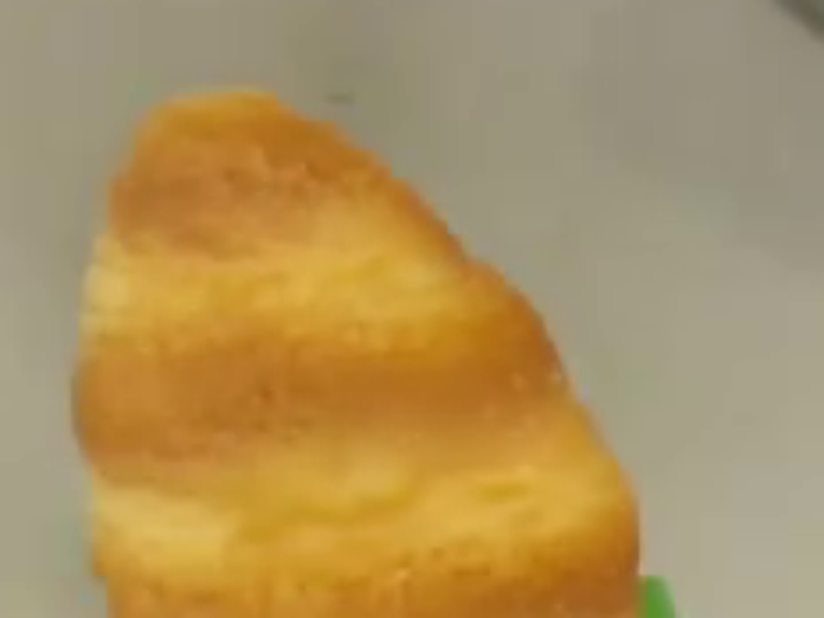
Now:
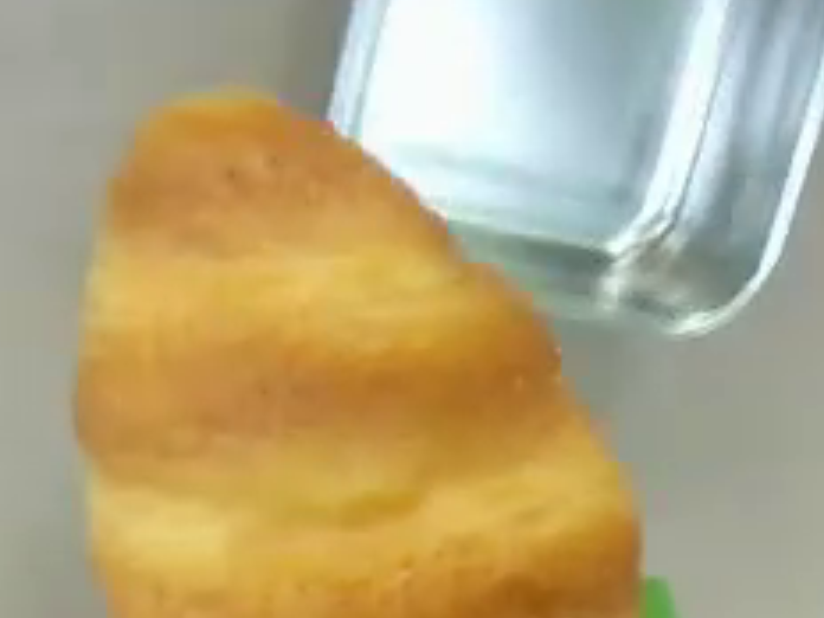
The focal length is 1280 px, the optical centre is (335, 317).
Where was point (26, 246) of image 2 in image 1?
out of view
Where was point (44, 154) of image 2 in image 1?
out of view
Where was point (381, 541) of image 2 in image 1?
moved
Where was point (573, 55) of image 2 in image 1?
out of view
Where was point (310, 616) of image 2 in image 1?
moved
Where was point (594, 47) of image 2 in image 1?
out of view
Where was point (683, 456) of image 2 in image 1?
out of view
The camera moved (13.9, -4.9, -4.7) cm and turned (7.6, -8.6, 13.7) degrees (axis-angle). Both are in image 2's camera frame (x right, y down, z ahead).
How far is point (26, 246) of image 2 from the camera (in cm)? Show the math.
In image 1: out of view, so can't triangulate
Depth ≈ 36.1 cm
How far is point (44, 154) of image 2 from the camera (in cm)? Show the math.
In image 1: out of view, so can't triangulate
Depth ≈ 35.4 cm
